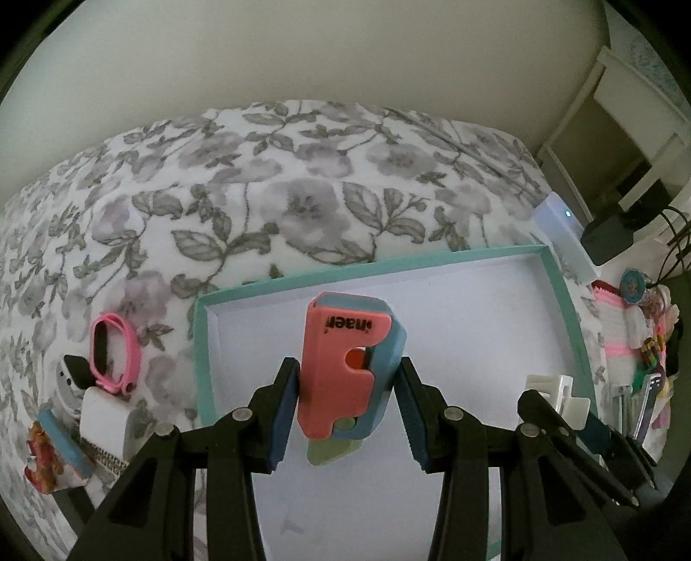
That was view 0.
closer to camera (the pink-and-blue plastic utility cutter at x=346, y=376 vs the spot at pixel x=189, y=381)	pink-and-blue plastic utility cutter at x=346, y=376
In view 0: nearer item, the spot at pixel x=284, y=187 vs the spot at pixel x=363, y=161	spot at pixel x=284, y=187
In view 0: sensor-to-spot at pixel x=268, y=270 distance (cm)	18.7
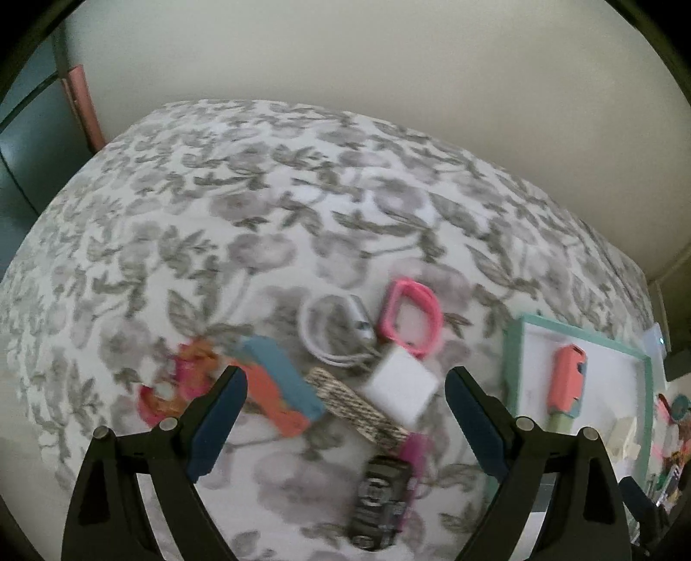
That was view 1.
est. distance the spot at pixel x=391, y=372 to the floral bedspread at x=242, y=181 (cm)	27.0
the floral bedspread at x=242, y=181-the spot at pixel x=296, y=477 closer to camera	spot at pixel x=296, y=477
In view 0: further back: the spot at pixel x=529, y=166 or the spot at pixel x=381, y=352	spot at pixel x=529, y=166
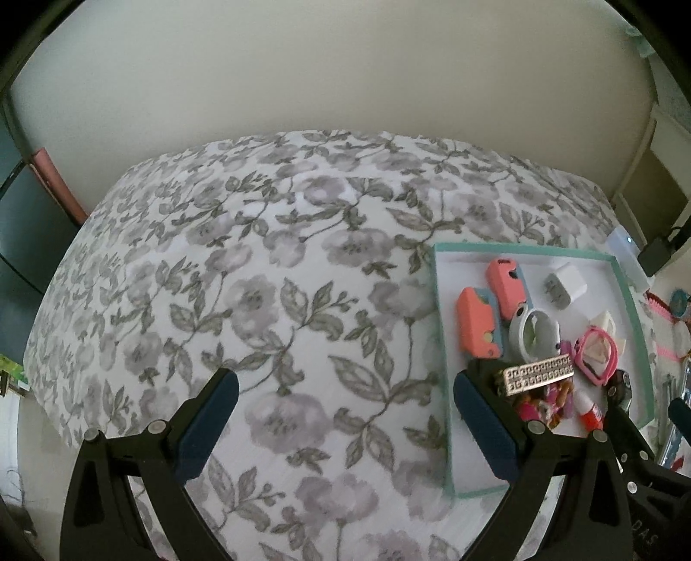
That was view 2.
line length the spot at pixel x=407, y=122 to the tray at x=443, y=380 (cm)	45.8
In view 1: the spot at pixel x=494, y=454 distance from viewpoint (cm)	6.2
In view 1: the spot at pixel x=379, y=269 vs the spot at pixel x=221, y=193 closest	spot at pixel x=379, y=269
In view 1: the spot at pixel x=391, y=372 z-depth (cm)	16.0
